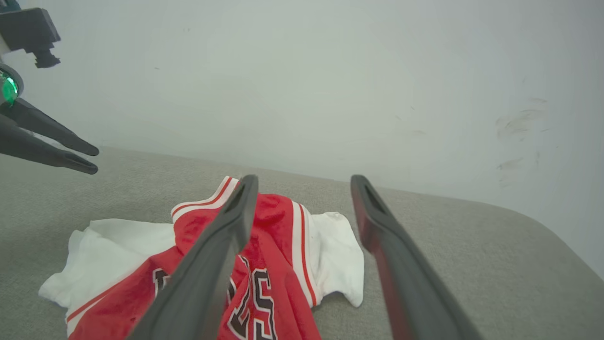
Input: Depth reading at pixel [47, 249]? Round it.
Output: 24cm
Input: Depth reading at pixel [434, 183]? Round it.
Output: 56cm
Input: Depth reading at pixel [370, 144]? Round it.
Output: 55cm
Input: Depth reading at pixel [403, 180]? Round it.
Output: 57cm
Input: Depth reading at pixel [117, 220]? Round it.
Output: 28cm
